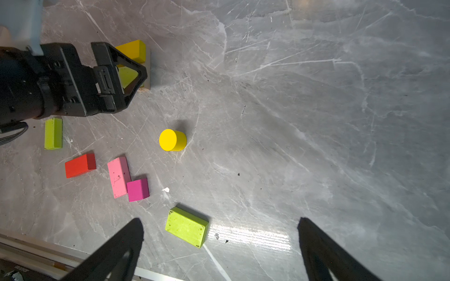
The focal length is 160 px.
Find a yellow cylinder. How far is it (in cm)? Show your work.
Position in the image: (173, 140)
Endpoints: (159, 140), (187, 140)
Apparent size = 187 − 159 = 28 px
True size ≈ 4.0 cm
Depth = focal length × true size ÷ apparent size = 160 × 4.0 ÷ 28 = 22.9 cm
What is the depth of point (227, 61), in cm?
24.6
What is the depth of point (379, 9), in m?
0.19
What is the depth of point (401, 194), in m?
0.17
